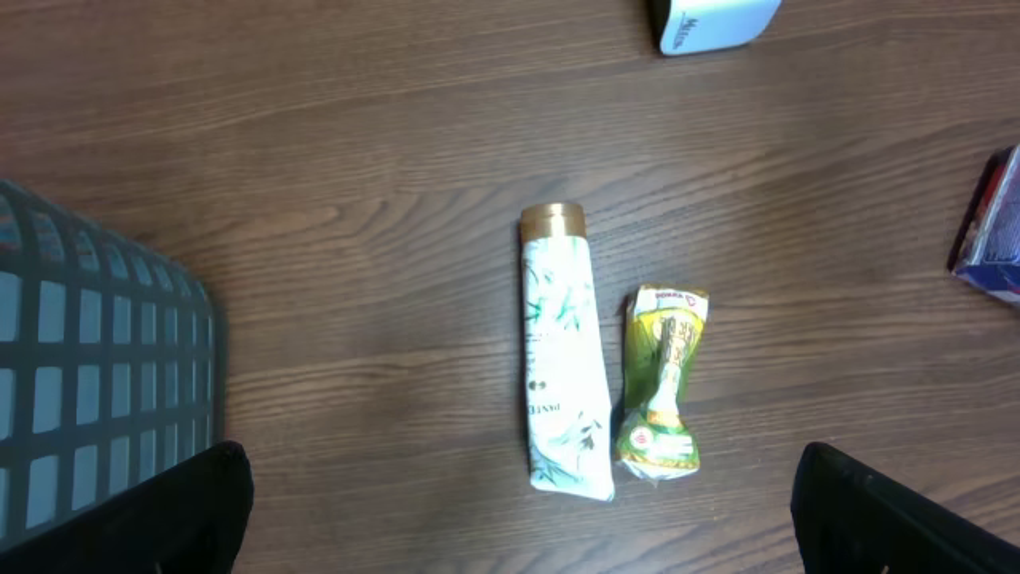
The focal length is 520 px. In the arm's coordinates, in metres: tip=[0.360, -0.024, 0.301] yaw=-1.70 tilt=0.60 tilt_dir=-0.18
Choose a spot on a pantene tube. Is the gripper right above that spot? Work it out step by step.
Pantene tube: at (564, 367)
Going straight down, the gripper lands at: (496, 389)
Offset right in the image ≈ 0.046 m
Offset up in the image ≈ 0.018 m
Image right, in the arm's axes = (cos(yaw), sin(yaw)) = (cos(-1.70), sin(-1.70)) = (-0.129, -0.992)
Image up, in the arm's axes = (-sin(yaw), cos(yaw)) = (0.992, -0.129)
Move = offset right × image right + offset up × image up = 0.046 × (-0.129, -0.992) + 0.018 × (0.992, -0.129) = (0.012, -0.048) m
Target = tip + move = (0.360, -0.024) + (0.012, -0.048) = (0.372, -0.072) m
Length of the move = √(0.012² + (-0.048)²) = 0.049 m
Lined up (within 0.02 m)? 0.049 ≥ 0.02, so no
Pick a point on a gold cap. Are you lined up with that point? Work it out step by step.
Gold cap: at (550, 220)
Going straight down, the gripper lands at: (496, 389)
Offset right in the image ≈ 0.036 m
Offset up in the image ≈ 0.123 m
Image right, in the arm's axes = (cos(yaw), sin(yaw)) = (cos(-1.70), sin(-1.70)) = (-0.129, -0.992)
Image up, in the arm's axes = (-sin(yaw), cos(yaw)) = (0.992, -0.129)
Move = offset right × image right + offset up × image up = 0.036 × (-0.129, -0.992) + 0.123 × (0.992, -0.129) = (0.117, -0.052) m
Target = tip + move = (0.360, -0.024) + (0.117, -0.052) = (0.477, -0.076) m
Length of the move = √(0.117² + (-0.052)²) = 0.128 m
Lined up (within 0.02 m)? 0.128 ≥ 0.02, so no
